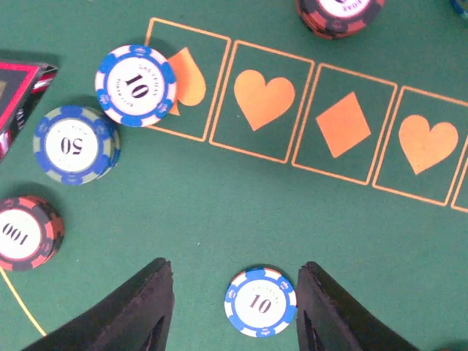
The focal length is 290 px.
In a horizontally flipped print of this photo, which half, right or left, should you tell a friend to check for the blue-and-white striped chip at x=135, y=84?
Right.

In a left-right flipped copy of this image, is the gripper to the right or left of the blue chip at x=72, y=140?
Left.

If the arms must not cross, with one working from the image's left and the other from its right, which object goes to the left arm, the printed spade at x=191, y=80 or the blue chip at x=72, y=140?
The blue chip.

